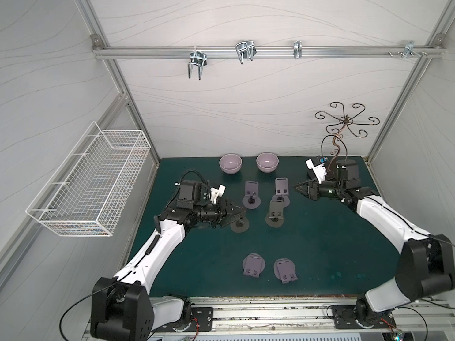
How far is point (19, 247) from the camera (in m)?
0.506
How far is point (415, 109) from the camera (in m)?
0.937
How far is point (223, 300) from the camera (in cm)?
81.9
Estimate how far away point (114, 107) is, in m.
0.872
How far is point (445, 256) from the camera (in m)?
0.452
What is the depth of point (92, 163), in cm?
73.7
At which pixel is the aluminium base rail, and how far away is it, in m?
(234, 316), 0.764 m
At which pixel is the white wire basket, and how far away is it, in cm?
(91, 193), 69.7 cm
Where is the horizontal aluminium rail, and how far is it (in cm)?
(96, 50), 77.9 cm
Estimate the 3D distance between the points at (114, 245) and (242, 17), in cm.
97.2
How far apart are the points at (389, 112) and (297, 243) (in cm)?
75.0
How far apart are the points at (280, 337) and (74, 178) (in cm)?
80.1
